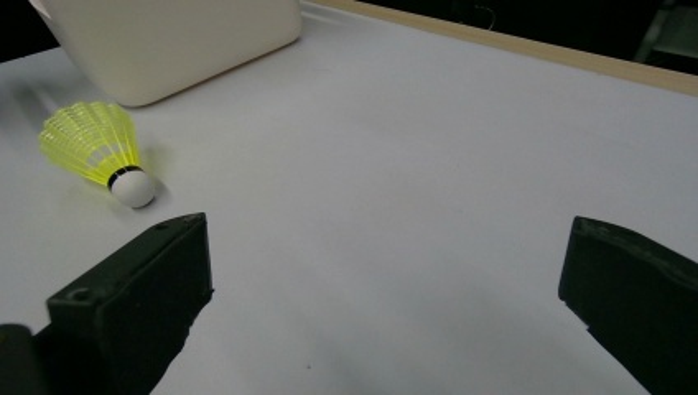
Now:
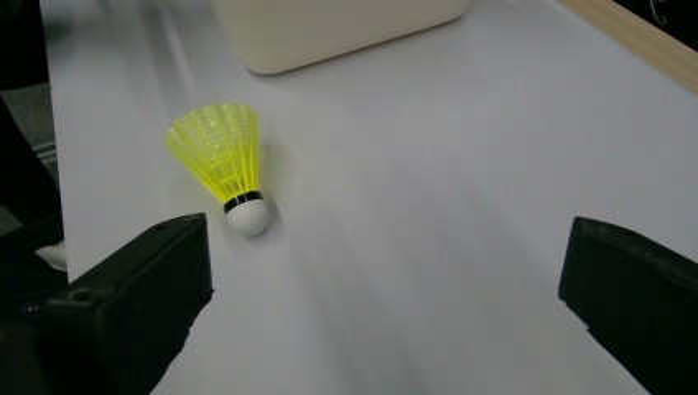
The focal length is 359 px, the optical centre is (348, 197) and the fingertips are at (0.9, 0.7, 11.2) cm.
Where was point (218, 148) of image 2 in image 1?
[92, 136]
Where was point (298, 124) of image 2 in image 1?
[175, 129]
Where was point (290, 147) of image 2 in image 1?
[170, 145]
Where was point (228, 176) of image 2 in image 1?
[106, 157]
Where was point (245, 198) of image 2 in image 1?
[125, 170]
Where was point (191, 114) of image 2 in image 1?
[60, 112]
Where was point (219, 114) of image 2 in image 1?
[88, 110]
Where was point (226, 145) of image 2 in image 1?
[99, 132]
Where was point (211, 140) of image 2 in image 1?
[84, 130]
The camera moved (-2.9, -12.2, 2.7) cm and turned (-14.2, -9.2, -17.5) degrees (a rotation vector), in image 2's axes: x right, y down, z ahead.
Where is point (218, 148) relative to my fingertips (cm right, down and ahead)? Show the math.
Match in image 1: (92, 136)
Lens distortion: small
Without the rotation = (92, 136) rotated by (14.2, 9.2, 17.5) degrees = (193, -19)
Shift in y = -19 - 148 = -167 px
Pixels from centre = -19 - 197 = -216 px
Depth = (focal length * move down - pixels from centre * move ahead) / shift = (359 * (-12.2) - (-216) * 2.7) / (-167) = (-4379.8 - (-583.2)) / (-167) = -3796.6 / (-167) = 22.7 cm
Right of the camera = (x - centre x) * depth / focal length = (218 - 348) * 22.7 / 359 = -8.2 cm
Down from the camera = (y - centre y) * depth / focal length = (148 - 197) * 22.7 / 359 = -3.1 cm
From the fingertips = (right, down, depth) - fingertips = (-8.2, -3.1, 22.7) - (0.9, 0.7, 11.2) = (-9.1, -3.8, 11.5) cm
Between the fingers? no
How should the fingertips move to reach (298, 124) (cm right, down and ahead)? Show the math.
Match in image 1: (175, 129)
Lens distortion: small
Without the rotation = (175, 129) rotated by (14.2, 9.2, 17.5) degrees = (270, -5)
Shift in y = -5 - 124 = -129 px
Pixels from centre = -5 - 197 = -202 px
Depth = (focal length * move down - pixels from centre * move ahead) / shift = (359 * (-12.2) - (-202) * 2.7) / (-129) = (-4379.8 - (-545.4)) / (-129) = -3834.4 / (-129) = 29.7 cm
Right of the camera = (x - centre x) * depth / focal length = (298 - 348) * 29.7 / 359 = -4.1 cm
Down from the camera = (y - centre y) * depth / focal length = (124 - 197) * 29.7 / 359 = -6.0 cm
From the fingertips = (right, down, depth) - fingertips = (-4.1, -6.0, 29.7) - (0.9, 0.7, 11.2) = (-5.0, -6.7, 18.5) cm
Between the fingers? no
